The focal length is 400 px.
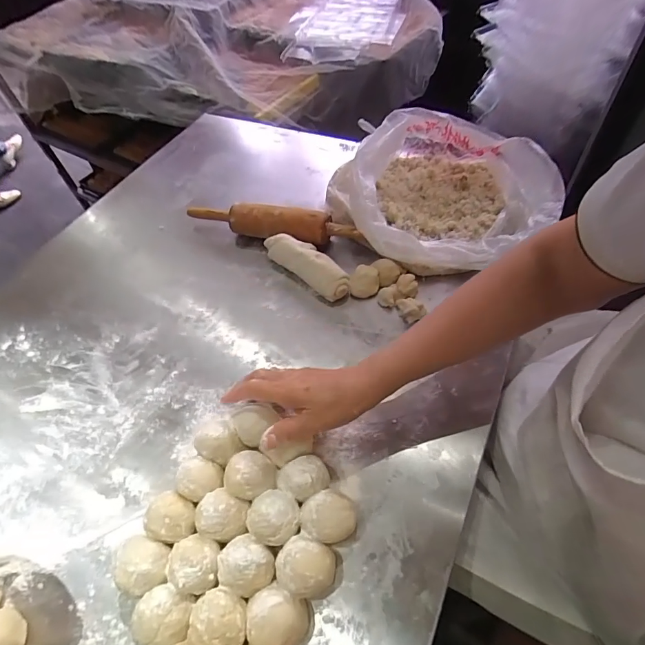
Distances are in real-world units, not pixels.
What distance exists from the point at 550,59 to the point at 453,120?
468 mm

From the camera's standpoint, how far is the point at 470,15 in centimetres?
108.9

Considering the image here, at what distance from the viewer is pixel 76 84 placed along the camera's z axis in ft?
4.08

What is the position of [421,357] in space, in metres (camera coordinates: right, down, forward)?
(0.103, 0.036, 0.416)

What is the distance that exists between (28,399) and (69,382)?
54 mm

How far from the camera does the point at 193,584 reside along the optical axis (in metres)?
0.36

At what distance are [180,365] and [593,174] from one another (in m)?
0.74

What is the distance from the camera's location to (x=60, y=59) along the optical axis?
123.8cm

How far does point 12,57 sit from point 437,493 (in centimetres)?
192.1

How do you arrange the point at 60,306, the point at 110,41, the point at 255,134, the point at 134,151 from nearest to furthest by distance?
the point at 60,306 < the point at 255,134 < the point at 110,41 < the point at 134,151

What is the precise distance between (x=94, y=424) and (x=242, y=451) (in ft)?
0.70

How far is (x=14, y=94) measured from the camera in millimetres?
1550

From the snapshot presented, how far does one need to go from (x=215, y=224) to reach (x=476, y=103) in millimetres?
803

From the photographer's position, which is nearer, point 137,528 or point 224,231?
point 137,528

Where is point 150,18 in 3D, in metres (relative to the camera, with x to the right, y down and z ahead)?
(-0.540, -0.955, 1.260)

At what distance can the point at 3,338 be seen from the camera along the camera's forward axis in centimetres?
61.6

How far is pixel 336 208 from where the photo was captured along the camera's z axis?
2.249ft

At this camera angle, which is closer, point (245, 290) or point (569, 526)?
point (569, 526)

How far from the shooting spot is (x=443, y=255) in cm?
56.3

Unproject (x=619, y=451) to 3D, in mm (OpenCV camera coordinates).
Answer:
(202, 88, 273)

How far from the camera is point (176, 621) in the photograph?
351mm

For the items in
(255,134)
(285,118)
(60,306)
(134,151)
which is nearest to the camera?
(60,306)

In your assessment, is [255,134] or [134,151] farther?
[134,151]
